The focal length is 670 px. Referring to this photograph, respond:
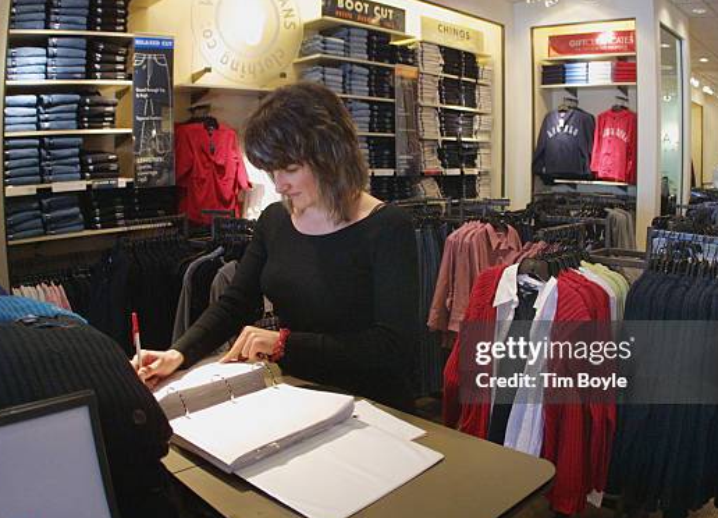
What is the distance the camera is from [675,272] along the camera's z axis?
8.44 ft

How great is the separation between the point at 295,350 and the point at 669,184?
727 cm

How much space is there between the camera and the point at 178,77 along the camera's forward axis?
4818 millimetres

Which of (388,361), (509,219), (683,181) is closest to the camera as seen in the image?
(388,361)

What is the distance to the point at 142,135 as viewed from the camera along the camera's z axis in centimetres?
428

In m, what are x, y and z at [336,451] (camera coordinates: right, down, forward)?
(-0.04, 0.36, 1.24)

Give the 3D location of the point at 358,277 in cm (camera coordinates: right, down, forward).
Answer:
(0, 5, 180)

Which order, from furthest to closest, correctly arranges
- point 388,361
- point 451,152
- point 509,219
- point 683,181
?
point 683,181
point 451,152
point 509,219
point 388,361

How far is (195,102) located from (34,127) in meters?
1.33

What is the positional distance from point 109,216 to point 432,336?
2.13m

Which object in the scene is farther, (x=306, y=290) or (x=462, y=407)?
(x=462, y=407)

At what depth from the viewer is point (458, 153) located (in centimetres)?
685

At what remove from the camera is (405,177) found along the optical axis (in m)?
6.23

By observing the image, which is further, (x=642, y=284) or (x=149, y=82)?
(x=149, y=82)

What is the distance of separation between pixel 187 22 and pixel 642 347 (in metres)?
3.87

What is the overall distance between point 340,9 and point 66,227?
2.71 meters

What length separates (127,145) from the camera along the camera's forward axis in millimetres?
4475

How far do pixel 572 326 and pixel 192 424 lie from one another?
4.91ft

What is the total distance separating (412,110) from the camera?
609cm

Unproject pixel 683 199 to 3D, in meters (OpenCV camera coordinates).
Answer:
(3.99, -0.73, 8.11)

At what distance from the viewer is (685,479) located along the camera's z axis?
2.26m

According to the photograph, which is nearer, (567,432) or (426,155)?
(567,432)

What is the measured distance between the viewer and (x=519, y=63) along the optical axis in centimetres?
760
